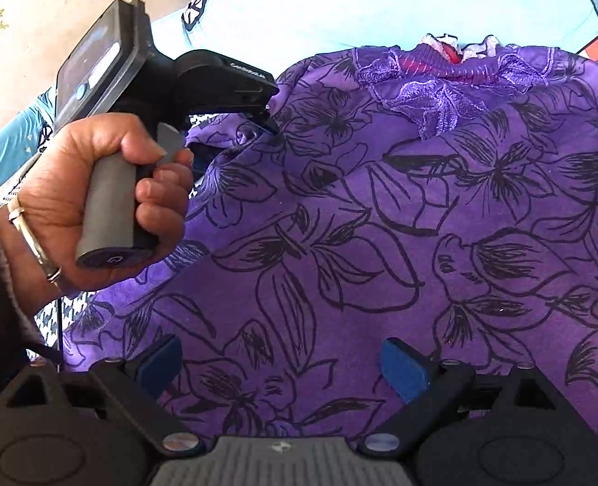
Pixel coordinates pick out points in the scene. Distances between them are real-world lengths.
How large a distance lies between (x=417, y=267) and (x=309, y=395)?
8.7 cm

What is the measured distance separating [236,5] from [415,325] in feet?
1.698

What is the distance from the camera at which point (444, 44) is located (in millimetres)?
306

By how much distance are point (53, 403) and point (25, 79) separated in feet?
6.614

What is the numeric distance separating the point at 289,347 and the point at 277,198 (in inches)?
4.69

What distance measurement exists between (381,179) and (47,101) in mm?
1105

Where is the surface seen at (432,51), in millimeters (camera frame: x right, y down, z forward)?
(138, -197, 294)

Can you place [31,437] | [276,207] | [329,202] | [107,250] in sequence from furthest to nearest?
[276,207] → [329,202] → [107,250] → [31,437]

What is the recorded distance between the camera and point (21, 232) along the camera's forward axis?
0.403ft

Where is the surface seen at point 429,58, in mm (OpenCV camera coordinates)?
(135, -188, 295)

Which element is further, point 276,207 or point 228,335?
point 276,207

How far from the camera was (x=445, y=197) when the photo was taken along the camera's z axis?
196 mm

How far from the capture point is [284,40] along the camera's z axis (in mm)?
441

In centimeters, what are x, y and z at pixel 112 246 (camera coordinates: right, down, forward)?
(-8.3, 0.1, 13.7)

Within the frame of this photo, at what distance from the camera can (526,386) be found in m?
0.071

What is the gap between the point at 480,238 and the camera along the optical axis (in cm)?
18.0

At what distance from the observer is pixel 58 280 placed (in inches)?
5.36

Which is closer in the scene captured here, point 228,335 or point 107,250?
point 107,250

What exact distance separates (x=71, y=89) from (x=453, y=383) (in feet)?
0.782

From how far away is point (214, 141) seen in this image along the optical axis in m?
0.318

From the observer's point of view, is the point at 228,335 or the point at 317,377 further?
the point at 228,335

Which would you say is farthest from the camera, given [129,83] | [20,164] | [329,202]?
[20,164]

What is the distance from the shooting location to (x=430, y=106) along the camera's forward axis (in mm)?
282
